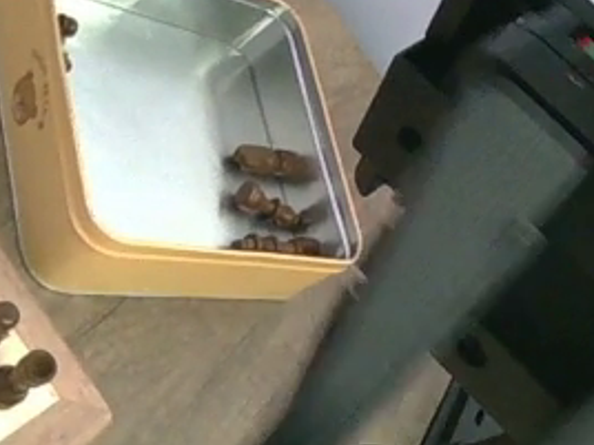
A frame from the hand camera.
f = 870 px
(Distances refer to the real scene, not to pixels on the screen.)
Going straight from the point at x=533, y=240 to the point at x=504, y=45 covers 1 inch.
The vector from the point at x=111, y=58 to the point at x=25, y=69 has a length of 3 inches.
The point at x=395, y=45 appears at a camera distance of 30 inches.
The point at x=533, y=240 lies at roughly 4 inches from the camera.
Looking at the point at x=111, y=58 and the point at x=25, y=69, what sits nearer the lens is the point at x=25, y=69.
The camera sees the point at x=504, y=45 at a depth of 5 inches.
